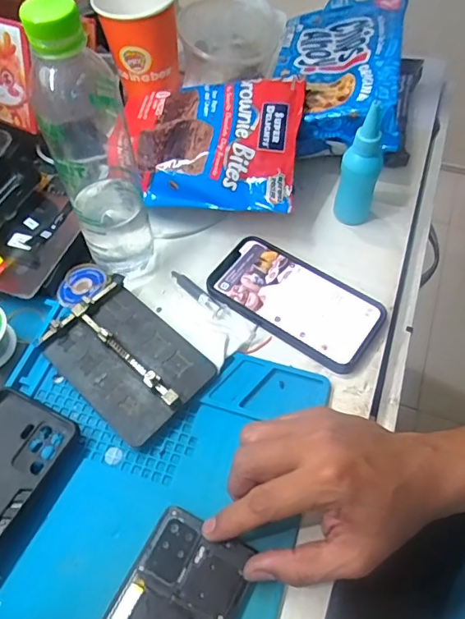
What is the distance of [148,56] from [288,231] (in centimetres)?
24.4

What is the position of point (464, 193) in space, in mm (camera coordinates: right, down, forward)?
(748, -375, 1586)

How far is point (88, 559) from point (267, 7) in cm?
64.2

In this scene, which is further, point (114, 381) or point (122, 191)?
point (122, 191)

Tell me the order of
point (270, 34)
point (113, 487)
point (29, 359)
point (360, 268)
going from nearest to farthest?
point (113, 487) < point (29, 359) < point (360, 268) < point (270, 34)

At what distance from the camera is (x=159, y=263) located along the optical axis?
0.47m

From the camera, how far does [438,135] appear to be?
0.58 m

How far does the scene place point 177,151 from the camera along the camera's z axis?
18.74 inches

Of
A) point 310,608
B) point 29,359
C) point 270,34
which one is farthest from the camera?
point 270,34

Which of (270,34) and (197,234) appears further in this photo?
(270,34)

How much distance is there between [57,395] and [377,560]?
0.868ft

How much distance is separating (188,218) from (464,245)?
3.702ft

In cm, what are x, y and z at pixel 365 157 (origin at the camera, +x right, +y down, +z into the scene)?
(11.4, -13.1, 42.3)

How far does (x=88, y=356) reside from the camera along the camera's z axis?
404 mm

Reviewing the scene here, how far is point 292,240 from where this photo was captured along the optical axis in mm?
473

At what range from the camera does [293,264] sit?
17.67 inches

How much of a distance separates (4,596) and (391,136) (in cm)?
47.7

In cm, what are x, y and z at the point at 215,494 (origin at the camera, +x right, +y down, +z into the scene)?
(-1.2, 13.2, 34.9)

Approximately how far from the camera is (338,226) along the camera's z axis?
493 millimetres

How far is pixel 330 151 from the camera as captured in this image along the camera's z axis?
51.1 cm

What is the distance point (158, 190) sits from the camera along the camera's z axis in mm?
482

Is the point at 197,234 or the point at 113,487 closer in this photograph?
the point at 113,487

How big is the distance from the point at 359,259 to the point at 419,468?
0.21 meters
